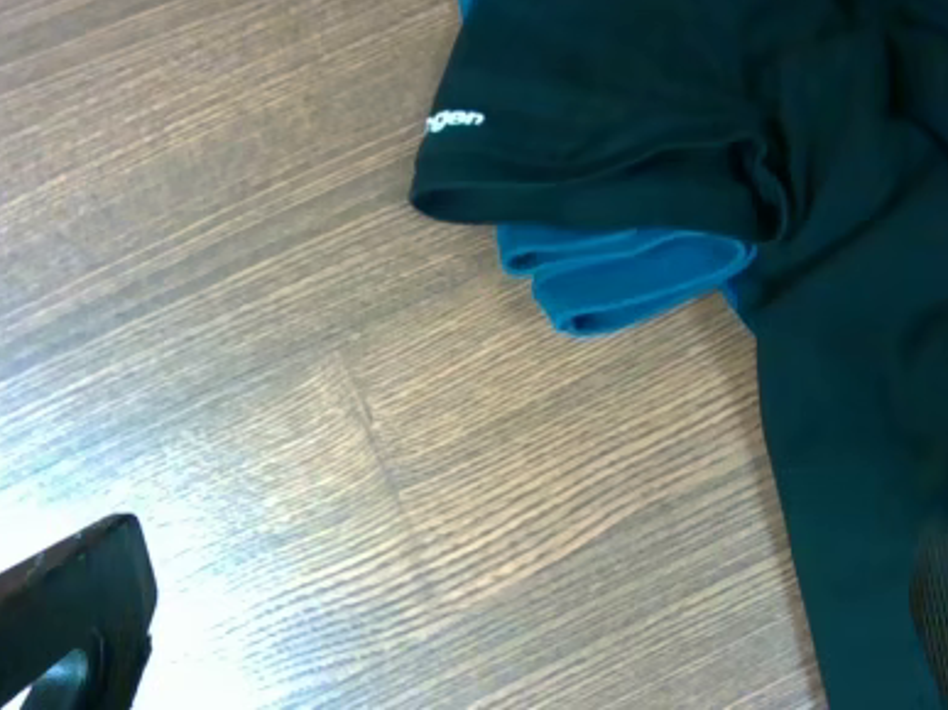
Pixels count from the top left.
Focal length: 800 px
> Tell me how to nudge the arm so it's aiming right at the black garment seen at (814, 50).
right by 94 mm, up by 24 mm
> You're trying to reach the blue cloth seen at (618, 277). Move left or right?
right
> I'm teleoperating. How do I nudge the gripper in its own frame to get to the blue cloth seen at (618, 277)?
right by 23 mm, down by 45 mm, forward by 174 mm
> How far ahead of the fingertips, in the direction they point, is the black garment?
221 mm
